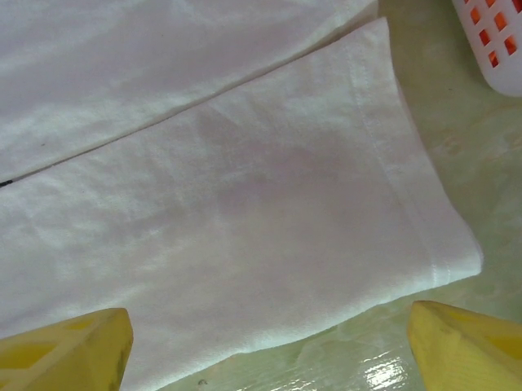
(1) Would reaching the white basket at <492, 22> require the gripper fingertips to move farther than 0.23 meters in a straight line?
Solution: no
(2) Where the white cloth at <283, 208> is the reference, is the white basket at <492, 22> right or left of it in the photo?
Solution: right
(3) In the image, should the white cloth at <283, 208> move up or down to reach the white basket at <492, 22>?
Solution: up
